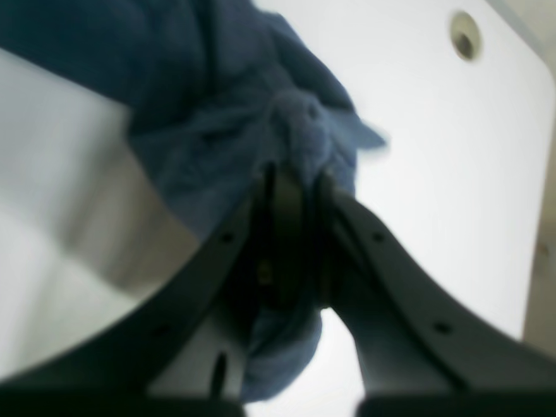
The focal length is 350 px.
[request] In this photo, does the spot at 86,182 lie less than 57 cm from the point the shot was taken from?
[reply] Yep
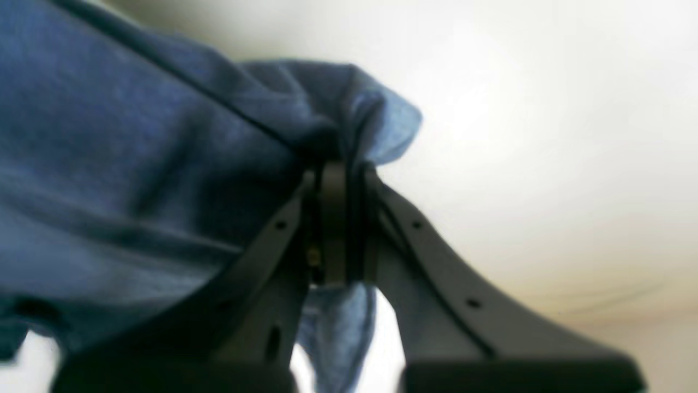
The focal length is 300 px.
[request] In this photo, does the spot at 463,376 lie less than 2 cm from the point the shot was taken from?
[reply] Nope
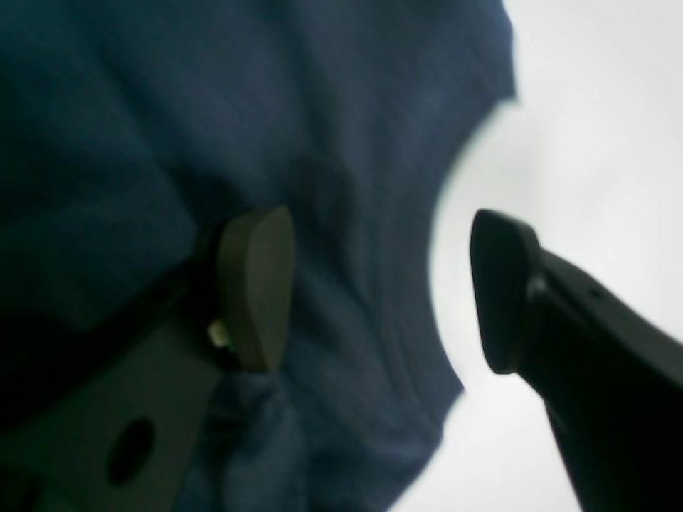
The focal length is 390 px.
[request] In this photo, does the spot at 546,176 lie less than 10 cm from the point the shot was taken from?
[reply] Nope
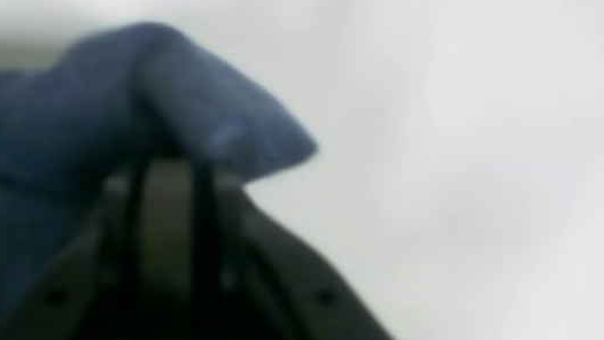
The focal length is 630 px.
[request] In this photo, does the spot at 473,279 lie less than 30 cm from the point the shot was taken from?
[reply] Yep
